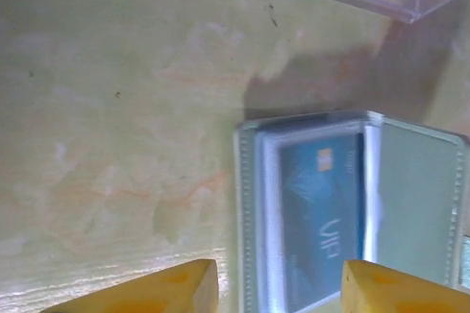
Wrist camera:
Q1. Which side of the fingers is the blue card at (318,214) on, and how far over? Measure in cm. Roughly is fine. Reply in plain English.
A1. Should be 2 cm right.

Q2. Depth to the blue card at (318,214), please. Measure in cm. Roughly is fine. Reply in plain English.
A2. I'd say 19 cm.

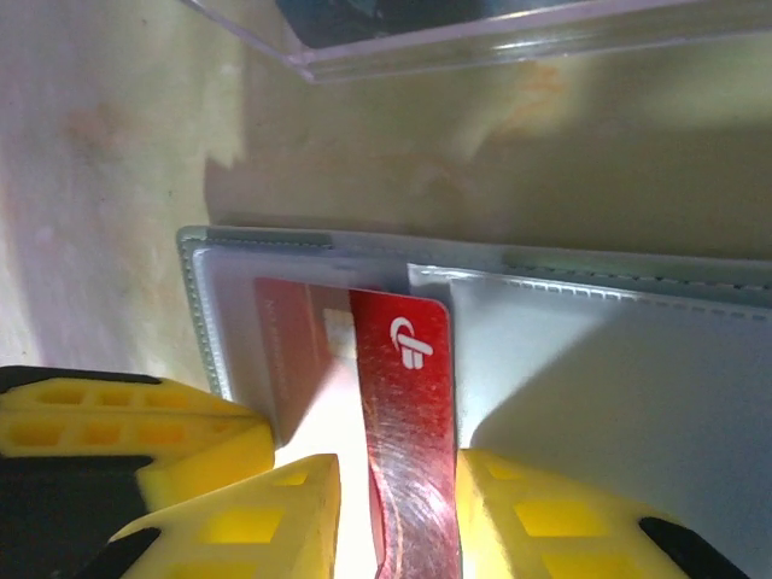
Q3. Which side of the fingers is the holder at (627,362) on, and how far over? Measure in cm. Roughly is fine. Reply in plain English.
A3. Should be 3 cm right.

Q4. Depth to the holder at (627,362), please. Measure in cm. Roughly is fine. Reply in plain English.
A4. I'd say 7 cm.

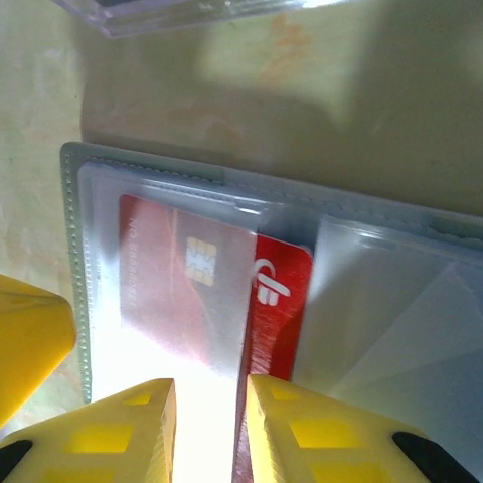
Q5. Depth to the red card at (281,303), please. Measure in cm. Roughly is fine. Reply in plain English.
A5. I'd say 9 cm.

